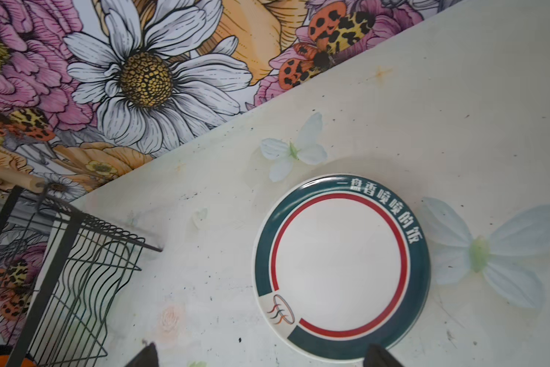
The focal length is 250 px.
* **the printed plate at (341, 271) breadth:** 6.9 inches
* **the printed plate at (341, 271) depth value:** 10.3 inches
